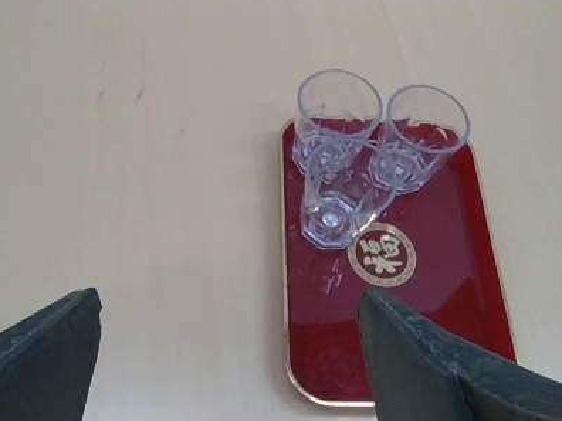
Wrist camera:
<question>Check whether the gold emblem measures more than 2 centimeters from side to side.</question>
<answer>yes</answer>
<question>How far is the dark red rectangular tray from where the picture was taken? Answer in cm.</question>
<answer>43.6 centimeters</answer>
